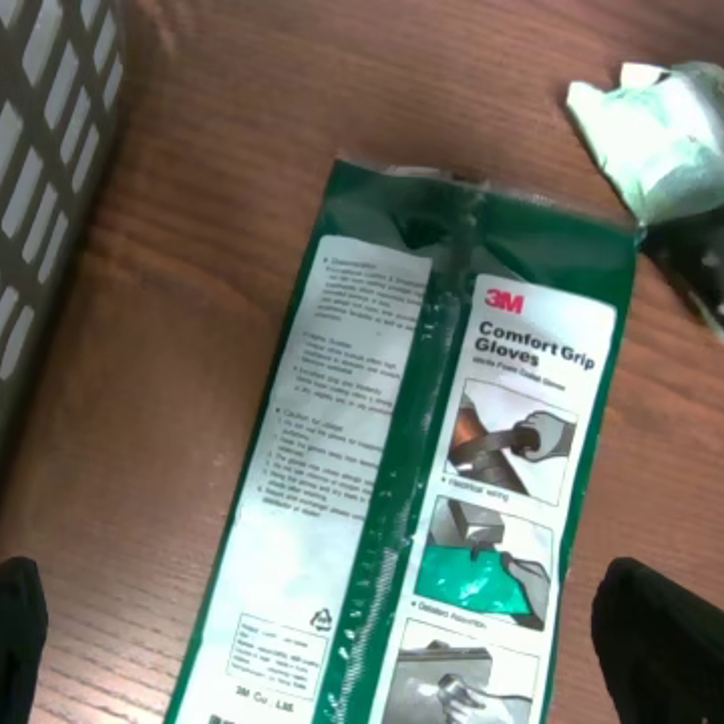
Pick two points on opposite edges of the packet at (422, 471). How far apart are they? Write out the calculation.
True size ≈ 13.1 cm
Edge pixels: (254, 437), (579, 503)
Size in pixels = √((579 - 254)² + (503 - 437)²) = 332 px
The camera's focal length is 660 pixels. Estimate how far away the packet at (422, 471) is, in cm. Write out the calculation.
Depth = focal length × true size / size in pixels = 660 × 13.1 / 332 = 26.0 cm
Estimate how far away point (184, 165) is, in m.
0.297
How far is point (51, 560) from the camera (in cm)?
25.7
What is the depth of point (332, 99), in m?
0.309
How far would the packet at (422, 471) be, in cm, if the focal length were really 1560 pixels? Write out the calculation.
Depth = focal length × true size / size in pixels = 1560 × 13.1 / 332 = 61.6 cm
